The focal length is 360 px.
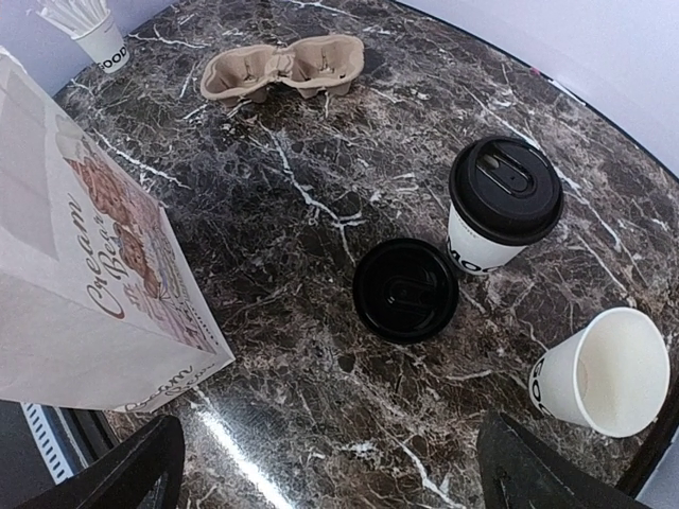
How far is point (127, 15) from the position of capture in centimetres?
60.4

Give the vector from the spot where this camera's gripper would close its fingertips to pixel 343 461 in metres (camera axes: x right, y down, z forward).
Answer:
(0.011, 0.126, 0.186)

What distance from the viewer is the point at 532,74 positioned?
42.1cm

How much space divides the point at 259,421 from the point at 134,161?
38.0 centimetres

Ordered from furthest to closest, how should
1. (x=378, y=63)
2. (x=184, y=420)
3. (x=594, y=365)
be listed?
(x=378, y=63) > (x=184, y=420) > (x=594, y=365)

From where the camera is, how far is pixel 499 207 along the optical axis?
0.22 metres

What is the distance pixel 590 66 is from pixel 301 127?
414 mm

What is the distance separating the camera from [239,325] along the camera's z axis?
1.114 ft

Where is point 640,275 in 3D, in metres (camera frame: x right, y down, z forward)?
(0.340, 0.022, 0.297)

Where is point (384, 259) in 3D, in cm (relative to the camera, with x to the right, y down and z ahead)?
(4.7, 0.3, 30.8)

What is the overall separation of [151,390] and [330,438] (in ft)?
0.52

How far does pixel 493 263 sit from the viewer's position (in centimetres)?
28.3

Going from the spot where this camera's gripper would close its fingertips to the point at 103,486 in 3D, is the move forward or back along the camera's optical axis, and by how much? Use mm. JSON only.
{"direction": "back", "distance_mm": 39}

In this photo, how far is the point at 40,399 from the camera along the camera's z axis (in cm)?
16.3

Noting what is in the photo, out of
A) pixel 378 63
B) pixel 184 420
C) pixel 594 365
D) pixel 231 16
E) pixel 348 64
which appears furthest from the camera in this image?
pixel 231 16

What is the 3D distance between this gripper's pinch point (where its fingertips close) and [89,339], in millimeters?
142

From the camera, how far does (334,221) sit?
369 millimetres

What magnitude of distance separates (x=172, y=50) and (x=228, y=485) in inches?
26.59

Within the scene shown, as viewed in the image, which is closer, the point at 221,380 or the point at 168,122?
the point at 221,380

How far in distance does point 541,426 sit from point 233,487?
285 millimetres

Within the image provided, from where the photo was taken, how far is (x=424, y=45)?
1.520 ft

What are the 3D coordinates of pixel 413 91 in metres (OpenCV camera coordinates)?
(0.107, -0.210, 0.427)

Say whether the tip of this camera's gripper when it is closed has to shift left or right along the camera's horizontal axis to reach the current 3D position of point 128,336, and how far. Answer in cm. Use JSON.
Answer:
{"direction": "left", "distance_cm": 11.4}

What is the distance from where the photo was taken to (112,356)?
18.5 centimetres

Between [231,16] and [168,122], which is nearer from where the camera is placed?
[168,122]

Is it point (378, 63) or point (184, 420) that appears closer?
point (184, 420)

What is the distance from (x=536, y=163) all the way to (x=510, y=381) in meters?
0.19
